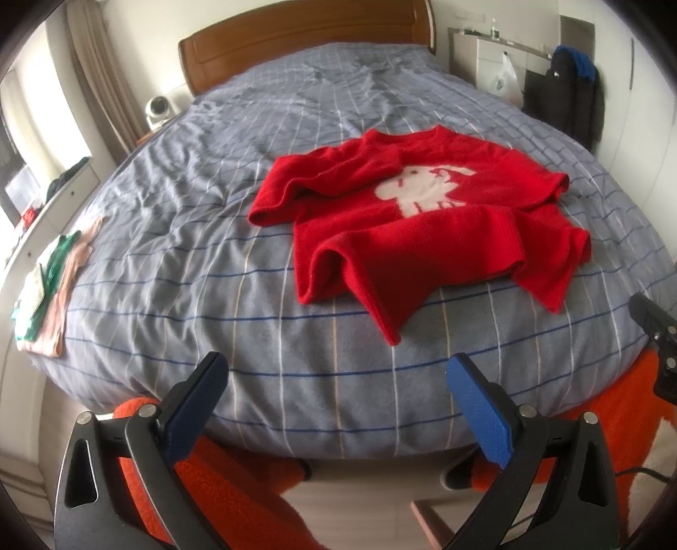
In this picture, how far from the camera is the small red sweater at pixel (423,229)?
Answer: 8.2 inches
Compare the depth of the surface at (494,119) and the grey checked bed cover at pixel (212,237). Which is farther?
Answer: The surface at (494,119)
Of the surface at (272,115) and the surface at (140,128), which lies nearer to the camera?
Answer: The surface at (272,115)
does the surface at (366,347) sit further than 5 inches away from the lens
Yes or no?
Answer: Yes
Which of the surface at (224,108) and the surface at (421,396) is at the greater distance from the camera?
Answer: The surface at (224,108)
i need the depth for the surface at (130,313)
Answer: 9.6 inches
